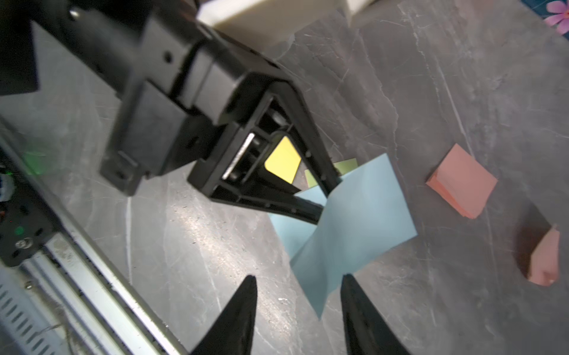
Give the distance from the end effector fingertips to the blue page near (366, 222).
Approx. 53 millimeters

